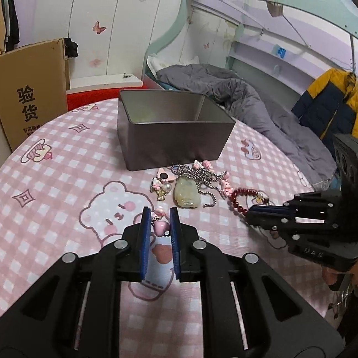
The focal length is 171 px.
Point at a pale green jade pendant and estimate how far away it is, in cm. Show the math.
Location: (186, 196)
Endpoints: (172, 192), (198, 192)
Size in pixels = 198 - 172 = 26 px
Physical size: about 2.9 cm
Depth = focal length * physical size / size in pixels = 171 * 2.9 / 26 = 19.1 cm
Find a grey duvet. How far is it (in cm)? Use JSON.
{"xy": [242, 93], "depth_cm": 97.8}
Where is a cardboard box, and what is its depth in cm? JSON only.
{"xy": [30, 93], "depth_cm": 65.3}
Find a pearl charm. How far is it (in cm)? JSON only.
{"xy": [167, 187], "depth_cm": 19.3}
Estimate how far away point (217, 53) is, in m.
1.671
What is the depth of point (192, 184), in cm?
19.8
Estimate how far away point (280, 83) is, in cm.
130.7
